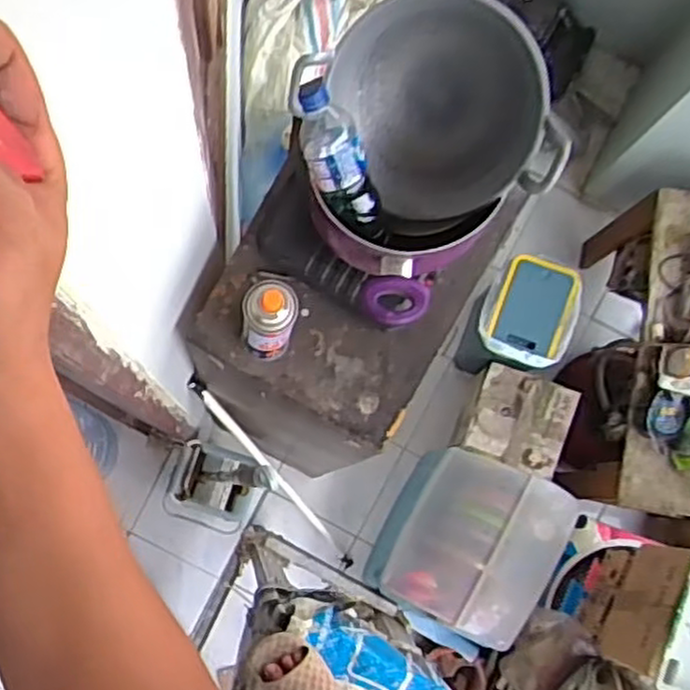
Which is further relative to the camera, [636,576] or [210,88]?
[636,576]

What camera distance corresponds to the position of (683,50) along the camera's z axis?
6.886 feet

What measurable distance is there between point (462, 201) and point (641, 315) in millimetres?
1241

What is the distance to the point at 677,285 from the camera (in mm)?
2005

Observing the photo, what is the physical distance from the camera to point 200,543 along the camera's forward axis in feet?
6.933

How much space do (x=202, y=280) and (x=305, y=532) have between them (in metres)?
1.150

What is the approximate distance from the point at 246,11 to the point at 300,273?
51.09 inches

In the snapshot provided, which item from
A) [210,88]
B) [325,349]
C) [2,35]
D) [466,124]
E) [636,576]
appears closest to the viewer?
[2,35]

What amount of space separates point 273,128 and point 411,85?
1.110 m

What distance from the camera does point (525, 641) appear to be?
194.7cm

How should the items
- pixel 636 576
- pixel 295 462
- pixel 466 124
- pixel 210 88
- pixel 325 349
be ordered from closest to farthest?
1. pixel 466 124
2. pixel 325 349
3. pixel 210 88
4. pixel 636 576
5. pixel 295 462

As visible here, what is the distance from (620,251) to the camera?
218.7 cm

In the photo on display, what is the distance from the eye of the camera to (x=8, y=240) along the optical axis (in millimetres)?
209

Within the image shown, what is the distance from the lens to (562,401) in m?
1.989

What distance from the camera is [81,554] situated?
0.266 m

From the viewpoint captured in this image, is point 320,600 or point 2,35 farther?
point 320,600

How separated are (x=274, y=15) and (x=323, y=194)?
130.0cm

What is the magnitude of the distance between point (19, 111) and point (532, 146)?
778mm

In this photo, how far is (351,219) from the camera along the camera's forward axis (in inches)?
38.30

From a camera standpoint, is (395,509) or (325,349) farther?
(395,509)

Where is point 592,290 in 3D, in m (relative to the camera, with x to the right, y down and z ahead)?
(0.668, -0.126, 2.292)

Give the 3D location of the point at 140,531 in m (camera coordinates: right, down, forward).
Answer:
(-0.602, 0.548, 2.069)

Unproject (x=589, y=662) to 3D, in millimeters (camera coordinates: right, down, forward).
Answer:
(594, 785, 1831)
